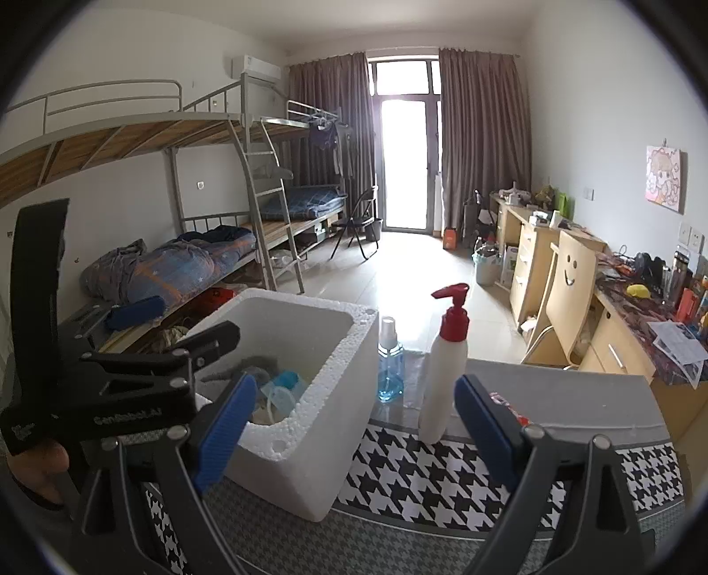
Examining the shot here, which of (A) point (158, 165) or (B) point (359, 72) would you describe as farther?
(B) point (359, 72)

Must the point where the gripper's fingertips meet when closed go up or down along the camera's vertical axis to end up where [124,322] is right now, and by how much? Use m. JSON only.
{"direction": "up", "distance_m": 0.020}

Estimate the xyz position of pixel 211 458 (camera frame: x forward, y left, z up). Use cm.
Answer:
(6.5, 4.4, -4.9)

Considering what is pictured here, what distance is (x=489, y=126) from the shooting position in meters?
2.57

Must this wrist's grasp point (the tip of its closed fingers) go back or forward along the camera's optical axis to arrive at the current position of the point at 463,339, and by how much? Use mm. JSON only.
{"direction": "forward", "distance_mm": 107}

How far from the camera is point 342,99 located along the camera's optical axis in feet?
9.61

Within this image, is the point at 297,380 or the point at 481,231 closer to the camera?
the point at 297,380

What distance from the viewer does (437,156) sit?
10.238ft

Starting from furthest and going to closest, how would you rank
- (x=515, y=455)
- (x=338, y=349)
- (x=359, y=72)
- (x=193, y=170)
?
(x=359, y=72), (x=193, y=170), (x=338, y=349), (x=515, y=455)

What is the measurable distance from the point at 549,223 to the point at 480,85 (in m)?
2.45

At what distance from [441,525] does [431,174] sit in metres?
3.75

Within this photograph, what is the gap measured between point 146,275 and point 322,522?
1332 millimetres

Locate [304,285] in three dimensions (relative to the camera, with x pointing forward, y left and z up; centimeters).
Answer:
(240.5, 44.7, 14.9)

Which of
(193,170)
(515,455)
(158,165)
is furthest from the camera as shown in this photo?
(193,170)

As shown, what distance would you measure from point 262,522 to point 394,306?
1.92 metres

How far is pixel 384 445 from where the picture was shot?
0.30 metres

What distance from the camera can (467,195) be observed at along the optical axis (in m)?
3.07

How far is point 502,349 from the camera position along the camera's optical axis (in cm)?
154.2

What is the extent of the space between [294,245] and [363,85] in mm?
2570

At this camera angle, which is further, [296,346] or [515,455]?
[296,346]

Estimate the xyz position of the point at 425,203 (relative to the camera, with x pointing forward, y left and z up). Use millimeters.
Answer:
(3484, -980, 1350)

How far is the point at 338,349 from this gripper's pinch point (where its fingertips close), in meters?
0.09

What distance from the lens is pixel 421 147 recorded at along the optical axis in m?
3.14

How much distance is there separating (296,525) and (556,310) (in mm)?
1235

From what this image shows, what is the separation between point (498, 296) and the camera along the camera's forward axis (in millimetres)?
2119

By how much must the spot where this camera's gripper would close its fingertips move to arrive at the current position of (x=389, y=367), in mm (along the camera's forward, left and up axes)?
(211, -43, -48)

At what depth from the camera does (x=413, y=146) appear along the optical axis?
3.16m
